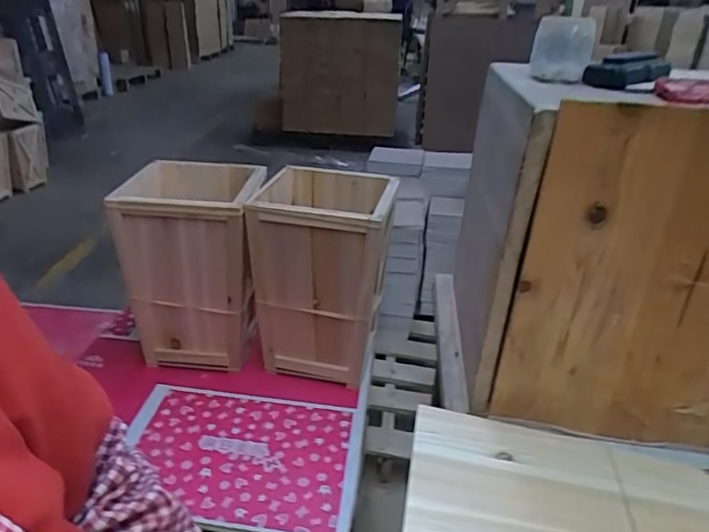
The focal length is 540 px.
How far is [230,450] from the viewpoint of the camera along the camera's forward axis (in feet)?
3.075

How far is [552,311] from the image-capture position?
0.576 metres

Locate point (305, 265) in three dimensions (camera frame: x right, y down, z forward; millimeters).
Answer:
(-92, -1, 984)

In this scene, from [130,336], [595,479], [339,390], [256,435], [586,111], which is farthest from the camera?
[130,336]

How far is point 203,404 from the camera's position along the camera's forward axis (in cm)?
103.2

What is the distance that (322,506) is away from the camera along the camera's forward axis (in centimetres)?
84.4

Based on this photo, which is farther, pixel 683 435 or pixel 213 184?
pixel 213 184

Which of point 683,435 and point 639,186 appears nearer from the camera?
point 639,186

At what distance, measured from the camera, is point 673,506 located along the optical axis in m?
0.533

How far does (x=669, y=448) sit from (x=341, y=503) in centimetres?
46.9

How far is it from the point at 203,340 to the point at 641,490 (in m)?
0.797

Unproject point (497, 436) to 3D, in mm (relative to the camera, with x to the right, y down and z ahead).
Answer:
(153, 184, 591)

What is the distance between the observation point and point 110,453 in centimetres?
35.7

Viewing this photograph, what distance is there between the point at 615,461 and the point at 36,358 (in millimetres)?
554

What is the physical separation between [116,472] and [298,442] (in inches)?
25.68

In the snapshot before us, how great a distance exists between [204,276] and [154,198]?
172 mm

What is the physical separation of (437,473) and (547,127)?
1.141 ft

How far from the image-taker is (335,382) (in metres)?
1.102

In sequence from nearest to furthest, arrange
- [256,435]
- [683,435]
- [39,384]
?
[39,384], [683,435], [256,435]

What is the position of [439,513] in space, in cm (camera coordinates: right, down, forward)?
(7.7, 22.9, 50.3)

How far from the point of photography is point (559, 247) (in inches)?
21.13

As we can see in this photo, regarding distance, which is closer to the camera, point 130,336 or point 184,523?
point 184,523

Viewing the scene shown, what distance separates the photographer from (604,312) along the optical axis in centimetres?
56.6
